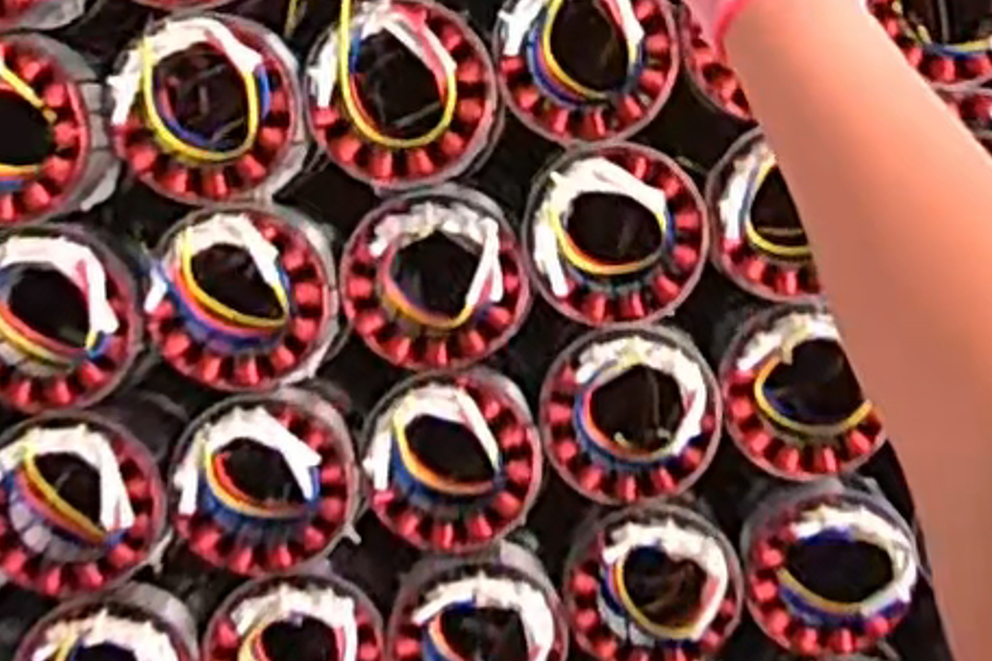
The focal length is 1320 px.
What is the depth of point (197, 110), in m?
0.59
